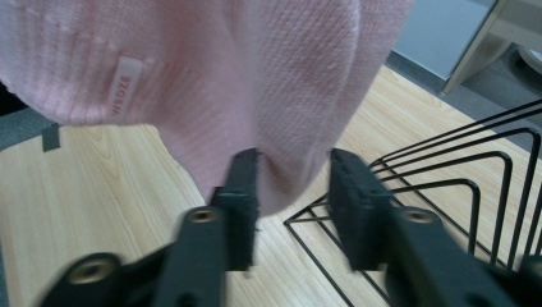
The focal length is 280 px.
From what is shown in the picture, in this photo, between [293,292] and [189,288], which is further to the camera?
[293,292]

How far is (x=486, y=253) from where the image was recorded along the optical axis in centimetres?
30.1

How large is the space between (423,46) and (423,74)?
136 millimetres

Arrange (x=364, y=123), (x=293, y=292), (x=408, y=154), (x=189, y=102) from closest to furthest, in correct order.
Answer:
(x=189, y=102) → (x=293, y=292) → (x=408, y=154) → (x=364, y=123)

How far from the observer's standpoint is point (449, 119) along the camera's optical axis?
1.378ft

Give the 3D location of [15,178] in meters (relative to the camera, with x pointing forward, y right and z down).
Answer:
(0.348, -0.321, 0.032)

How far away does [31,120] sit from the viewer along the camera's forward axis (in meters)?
1.192

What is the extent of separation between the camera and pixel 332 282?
0.898 feet

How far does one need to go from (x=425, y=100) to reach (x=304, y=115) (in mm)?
435

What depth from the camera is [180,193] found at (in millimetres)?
337

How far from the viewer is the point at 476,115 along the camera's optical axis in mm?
1268

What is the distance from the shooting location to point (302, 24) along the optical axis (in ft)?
0.254

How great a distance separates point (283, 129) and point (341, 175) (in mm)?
25

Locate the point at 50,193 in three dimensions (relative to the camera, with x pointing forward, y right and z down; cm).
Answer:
(33.5, -26.7, 4.9)

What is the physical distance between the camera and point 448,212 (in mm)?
327

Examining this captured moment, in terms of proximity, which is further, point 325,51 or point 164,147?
point 164,147

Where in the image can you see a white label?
(125, 82)

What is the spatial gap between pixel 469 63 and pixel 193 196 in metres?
1.438
